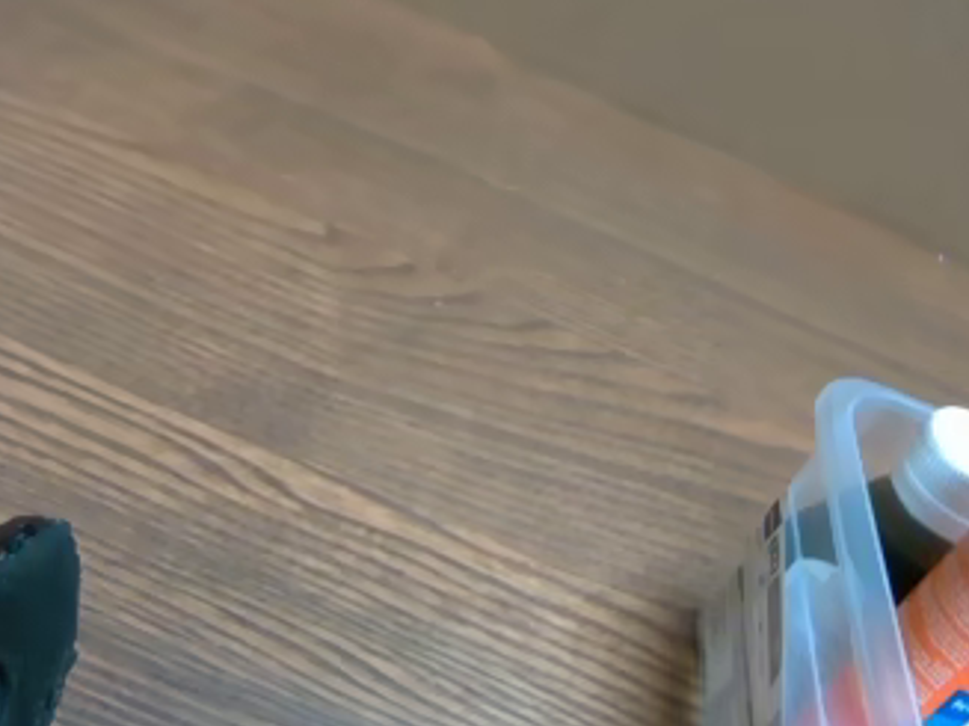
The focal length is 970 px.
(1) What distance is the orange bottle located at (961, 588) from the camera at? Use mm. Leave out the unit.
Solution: 211
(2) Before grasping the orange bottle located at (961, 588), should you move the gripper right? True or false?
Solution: True.
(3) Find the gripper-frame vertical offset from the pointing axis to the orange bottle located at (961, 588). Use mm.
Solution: down by 91
